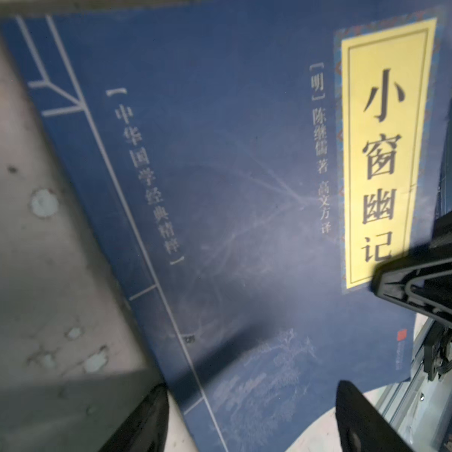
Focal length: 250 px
[request] Going 2 in along the direction the fingers point: short of the book at (232, 176) still? True or false?
[reply] false
[request] How far is the book at (232, 176) displaced sideways from the gripper fingers?
[reply] left 0.2 in
[request] vertical offset of the book at (232, 176) from the tool axis in the gripper's frame?
[reply] up 2.8 in
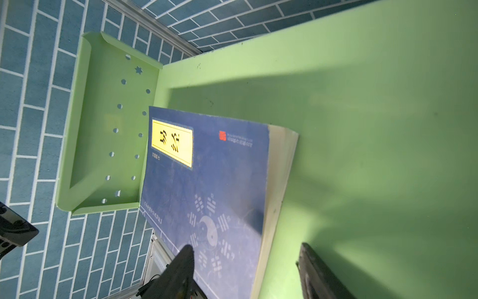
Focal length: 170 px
[request] Going 2.6 in along the direction the fingers point: short of the blue book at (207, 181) still? True or false?
[reply] false
[request] How far is the blue book displaced sideways from the gripper fingers?
[reply] left 1.0 in
[request] vertical offset of the blue book from the tool axis in the gripper's frame?
[reply] up 0.6 in
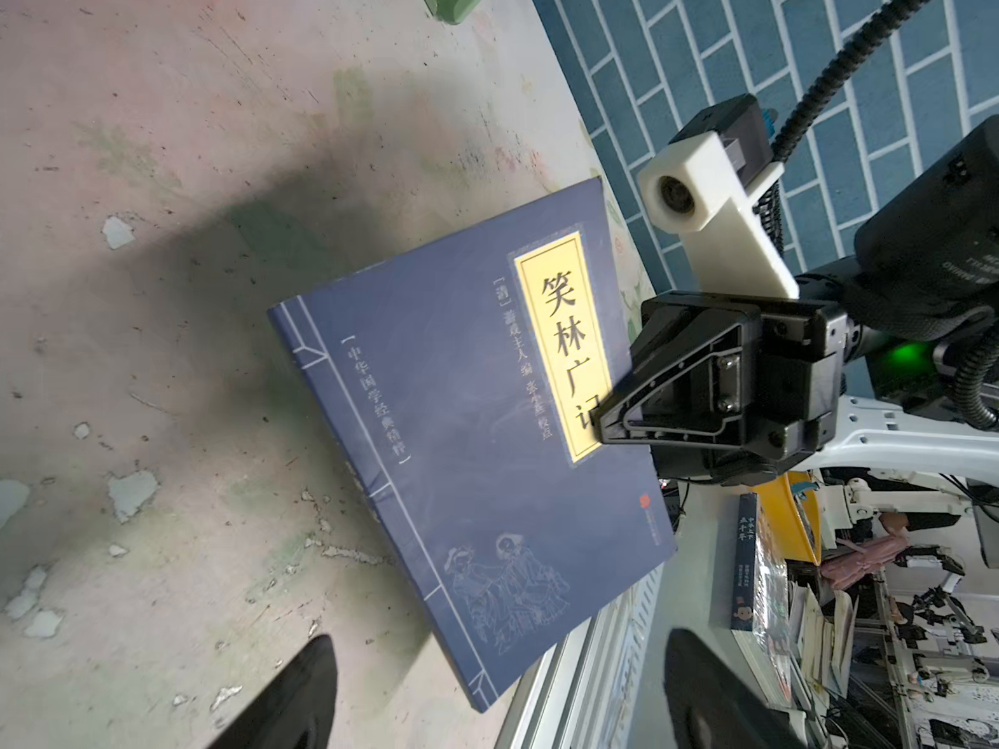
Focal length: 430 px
[request] Going 1.6 in along the direction the fingers point: short of the dark blue book at (474, 442) still? True or false?
[reply] true
[request] How far is the dark blue book at (474, 442) displaced sideways from the gripper fingers?
[reply] left 0.3 in
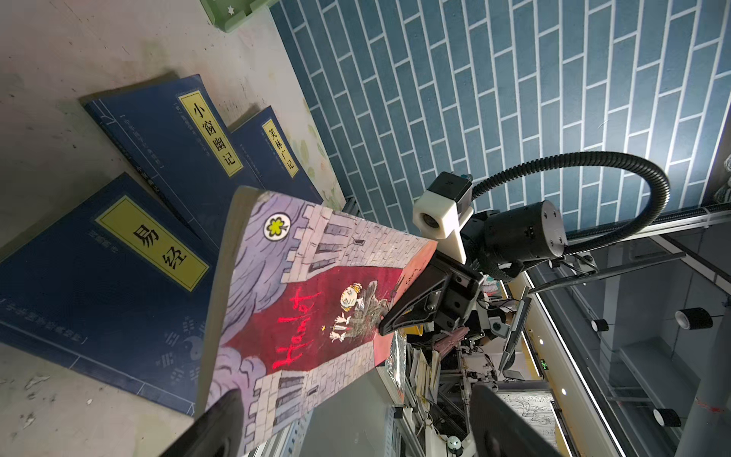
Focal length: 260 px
[request] Going 5 in along the direction the fingers point: short of the red-covered book at (316, 301) still? True or false?
[reply] false
[request] How far is the red-covered book at (316, 301) displaced sideways from the gripper fingers?
[reply] left 0.8 in
